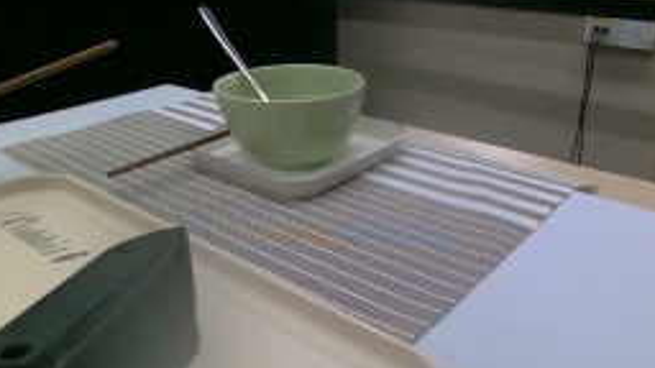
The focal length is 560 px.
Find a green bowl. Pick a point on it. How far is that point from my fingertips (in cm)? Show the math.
Where the fingertips would meet: pixel (447, 243), depth ≈ 11.2 cm
Green bowl: pixel (292, 129), depth ≈ 41.4 cm
Forward = object depth − fingertip depth = 41.4 − 11.2 = 30.2 cm
Right of the fingertips ≈ -9.1 cm
Down from the fingertips ≈ -6.8 cm
Distance = √(forward² + right² + down²) = √(30.2² + (-9.1)² + (-6.8)²) = 32.3 cm
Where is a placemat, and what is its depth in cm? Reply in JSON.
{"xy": [387, 244], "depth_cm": 35.4}
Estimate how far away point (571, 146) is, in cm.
158.0
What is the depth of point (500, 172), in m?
0.456
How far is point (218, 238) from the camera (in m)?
0.358
